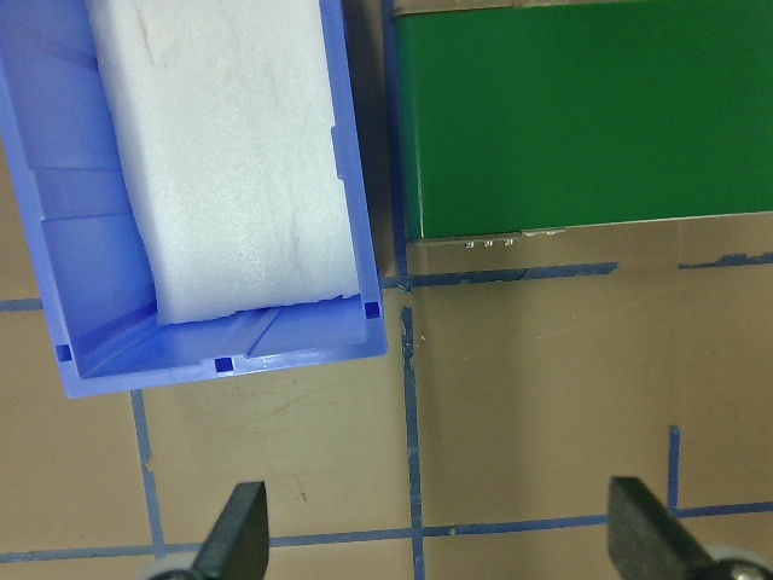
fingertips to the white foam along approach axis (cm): 27.6
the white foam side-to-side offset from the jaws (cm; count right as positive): -14.1
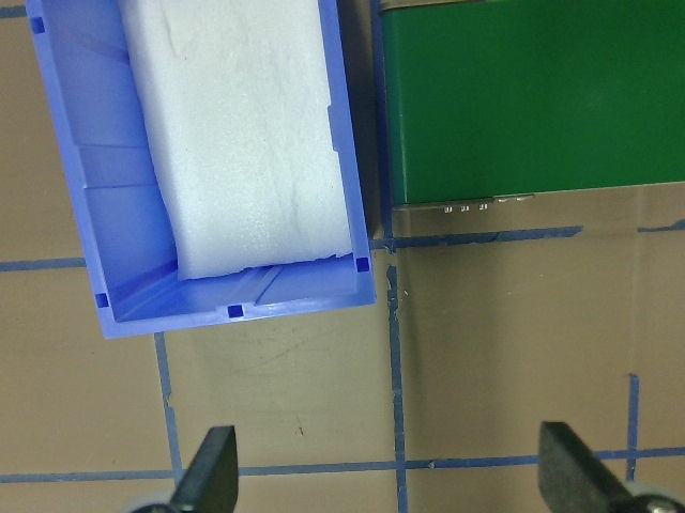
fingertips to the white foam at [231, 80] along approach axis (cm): 29.1
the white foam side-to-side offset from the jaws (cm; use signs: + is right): -11.3
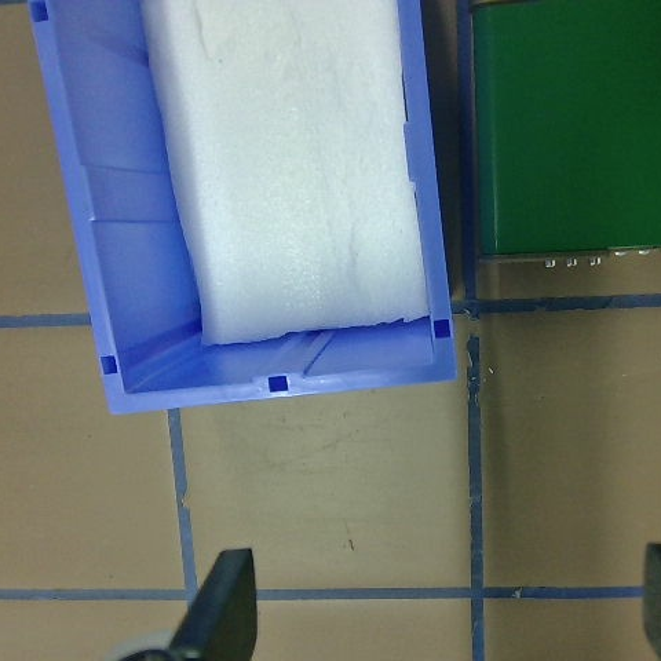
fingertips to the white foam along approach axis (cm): 29.7
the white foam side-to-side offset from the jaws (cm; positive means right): -9.4
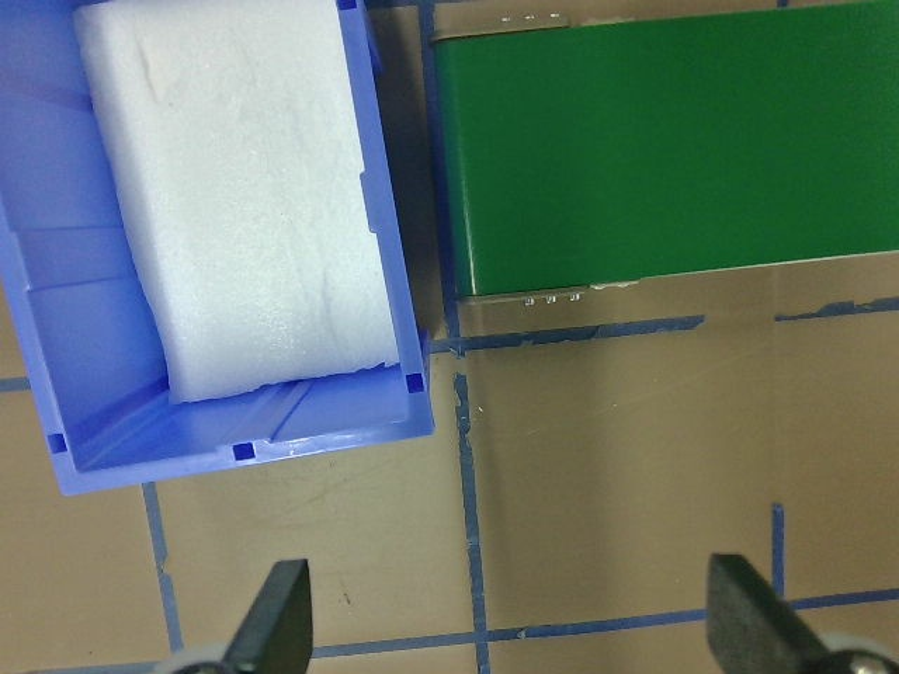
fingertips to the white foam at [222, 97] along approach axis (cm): 27.5
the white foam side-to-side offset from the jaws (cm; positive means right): -16.1
